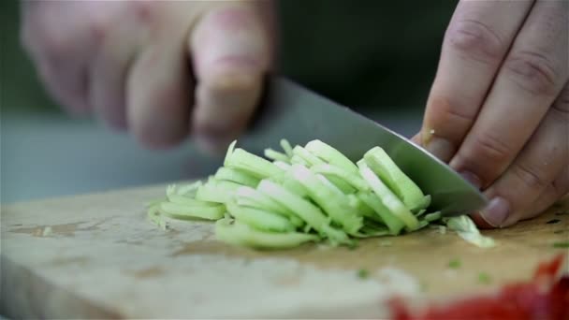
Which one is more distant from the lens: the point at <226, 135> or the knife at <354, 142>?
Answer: The point at <226, 135>
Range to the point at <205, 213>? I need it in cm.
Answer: 40.9 centimeters
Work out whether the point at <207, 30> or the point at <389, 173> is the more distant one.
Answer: The point at <207, 30>
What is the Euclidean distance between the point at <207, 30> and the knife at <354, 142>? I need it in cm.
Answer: 15.4 centimeters
